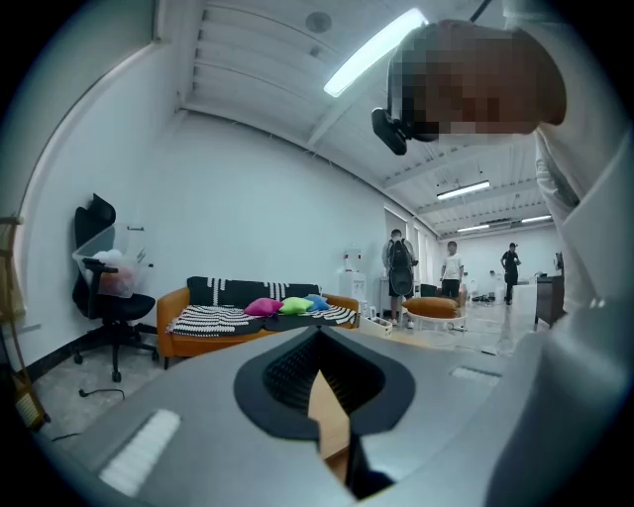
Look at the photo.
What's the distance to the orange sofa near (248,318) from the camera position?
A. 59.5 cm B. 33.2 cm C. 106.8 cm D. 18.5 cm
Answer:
C
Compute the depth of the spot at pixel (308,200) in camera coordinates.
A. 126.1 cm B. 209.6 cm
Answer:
B
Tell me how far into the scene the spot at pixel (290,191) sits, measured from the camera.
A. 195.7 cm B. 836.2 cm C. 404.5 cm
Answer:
A
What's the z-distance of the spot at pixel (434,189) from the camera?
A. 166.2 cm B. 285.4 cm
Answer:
B
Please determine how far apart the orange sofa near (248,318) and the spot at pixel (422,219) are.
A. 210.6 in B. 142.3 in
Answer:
A
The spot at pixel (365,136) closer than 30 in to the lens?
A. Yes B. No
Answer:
B
